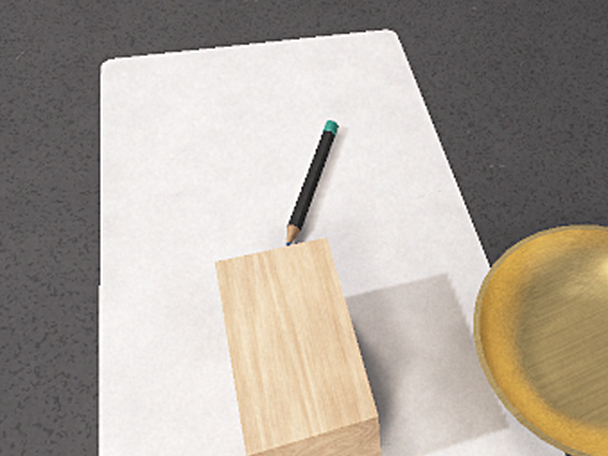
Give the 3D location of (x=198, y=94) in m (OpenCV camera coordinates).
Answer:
(-0.063, -0.087, 0.437)

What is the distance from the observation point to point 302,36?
467 mm

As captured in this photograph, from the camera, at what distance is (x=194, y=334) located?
0.325 m

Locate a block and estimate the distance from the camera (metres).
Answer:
[296,365], 0.247 metres

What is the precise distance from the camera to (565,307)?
0.982ft

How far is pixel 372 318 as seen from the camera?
31.7 cm

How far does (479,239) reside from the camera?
33.9 cm

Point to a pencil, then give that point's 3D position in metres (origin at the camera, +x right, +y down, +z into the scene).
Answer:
[311, 182], at (0.007, -0.026, 0.369)

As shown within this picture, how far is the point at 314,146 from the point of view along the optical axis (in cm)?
39.8

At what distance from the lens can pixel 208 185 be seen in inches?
15.20

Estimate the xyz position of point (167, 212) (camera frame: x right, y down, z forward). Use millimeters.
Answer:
(-72, -8, 377)

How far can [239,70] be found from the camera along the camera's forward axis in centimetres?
44.8

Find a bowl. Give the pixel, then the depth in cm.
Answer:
(607,345), 28.3 cm

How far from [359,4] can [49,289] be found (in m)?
0.299
